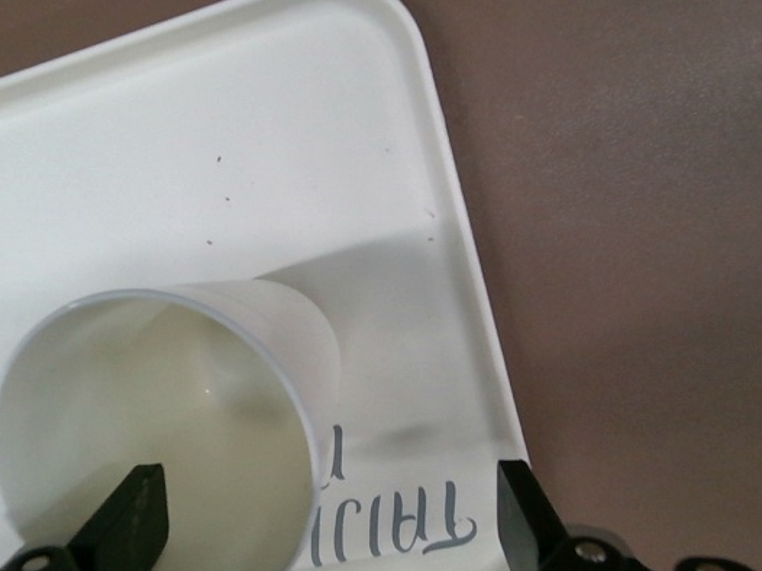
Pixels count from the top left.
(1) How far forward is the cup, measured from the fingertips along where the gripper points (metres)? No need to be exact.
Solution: about 0.04 m
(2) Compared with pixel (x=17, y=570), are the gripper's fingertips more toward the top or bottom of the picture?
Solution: top
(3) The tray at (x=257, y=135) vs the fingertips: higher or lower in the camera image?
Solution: higher
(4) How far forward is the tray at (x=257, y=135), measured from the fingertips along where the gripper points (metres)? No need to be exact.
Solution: about 0.04 m
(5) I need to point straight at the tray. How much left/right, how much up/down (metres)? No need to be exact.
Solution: left 0.03 m and up 0.10 m
